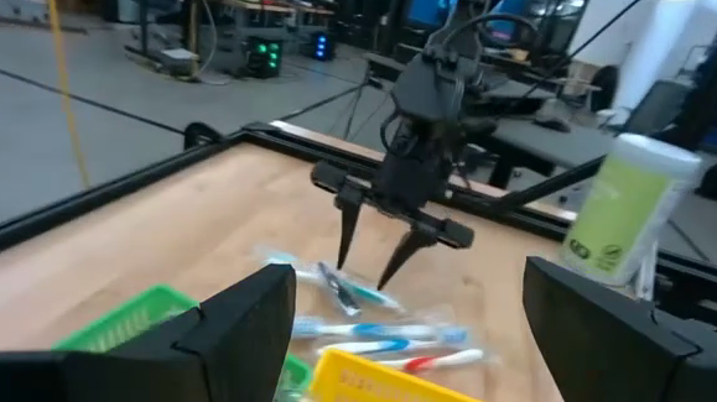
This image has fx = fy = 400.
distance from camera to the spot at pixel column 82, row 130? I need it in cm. 265.4 centimetres.
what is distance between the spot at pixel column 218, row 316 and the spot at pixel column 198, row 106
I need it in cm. 380.8 centimetres.
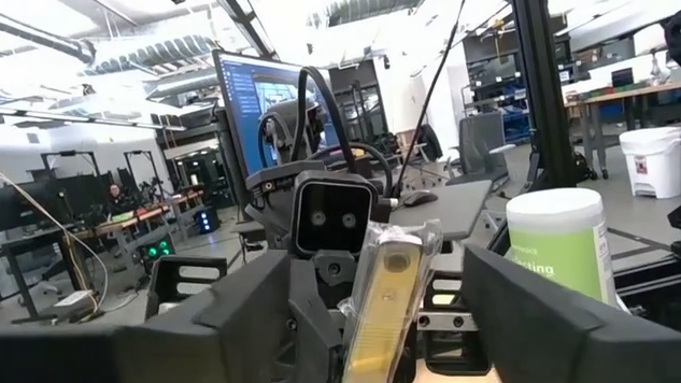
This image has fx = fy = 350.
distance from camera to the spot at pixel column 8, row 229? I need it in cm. 348.0 centimetres.
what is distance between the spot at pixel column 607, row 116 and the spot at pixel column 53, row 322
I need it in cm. 624.7 centimetres.
